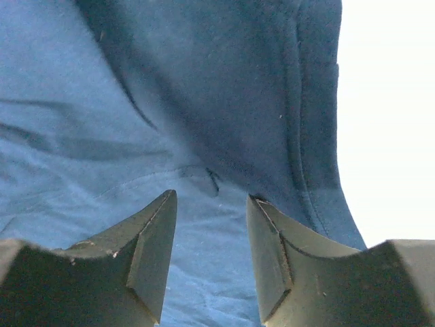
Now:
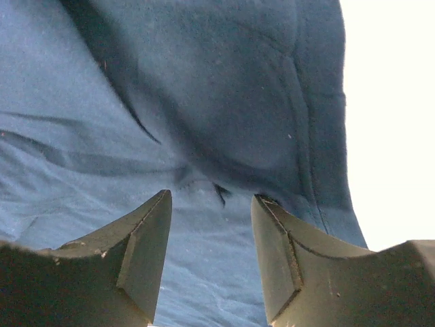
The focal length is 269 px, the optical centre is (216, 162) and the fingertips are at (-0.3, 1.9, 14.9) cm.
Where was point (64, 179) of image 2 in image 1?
[50, 167]
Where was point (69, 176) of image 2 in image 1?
[57, 163]
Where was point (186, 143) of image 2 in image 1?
[180, 125]
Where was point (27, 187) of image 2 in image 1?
[8, 179]
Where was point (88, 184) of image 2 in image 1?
[77, 171]
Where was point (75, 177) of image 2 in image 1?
[64, 163]
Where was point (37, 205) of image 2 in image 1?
[17, 201]
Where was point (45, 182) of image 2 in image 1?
[28, 173]
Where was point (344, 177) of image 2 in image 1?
[333, 152]
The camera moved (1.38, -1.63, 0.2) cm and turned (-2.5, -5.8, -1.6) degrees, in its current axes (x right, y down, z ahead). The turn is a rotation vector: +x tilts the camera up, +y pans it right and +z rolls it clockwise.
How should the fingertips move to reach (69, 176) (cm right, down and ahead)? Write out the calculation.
In image 1: (57, 163)
Lens distortion: small
With the camera's turn undone = (57, 163) rotated by (2.5, 5.8, 1.6) degrees = (92, 148)
Disparity in y = 148 − 176 = -28 px
Pixels from centre = 148 − 162 = -14 px
Depth = (focal length × move down − pixels from centre × move ahead) / disparity = (269 × (-1.63) − (-14) × 0.2) / (-28) = (-438.47 − (-2.8)) / (-28) = -435.67 / (-28) = 15.6 cm
Right of the camera = (x − centre x) × depth / focal length = (69 − 216) × 15.6 / 269 = -8.5 cm
Down from the camera = (y − centre y) × depth / focal length = (176 − 162) × 15.6 / 269 = 0.8 cm
Offset = (right, down, depth) − fingertips = (-8.5, 0.8, 15.6) − (-0.3, 1.9, 14.9) = (-8.2, -1.1, 0.7) cm
Would closing now pinch that exact spot? no
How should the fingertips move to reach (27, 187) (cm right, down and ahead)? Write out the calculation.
In image 1: (8, 179)
Lens distortion: small
With the camera's turn undone = (8, 179) rotated by (2.5, 5.8, 1.6) degrees = (49, 161)
Disparity in y = 161 − 187 = -26 px
Pixels from centre = 161 − 162 = -1 px
Depth = (focal length × move down − pixels from centre × move ahead) / disparity = (269 × (-1.63) − (-1) × 0.2) / (-26) = (-438.47 − (-0.2)) / (-26) = -438.27 / (-26) = 16.9 cm
Right of the camera ≈ -12.1 cm
Down from the camera ≈ 1.5 cm
Offset = (right, down, depth) − fingertips = (-12.1, 1.5, 16.9) − (-0.3, 1.9, 14.9) = (-11.8, -0.4, 2.0) cm
Would closing now pinch that exact spot? no
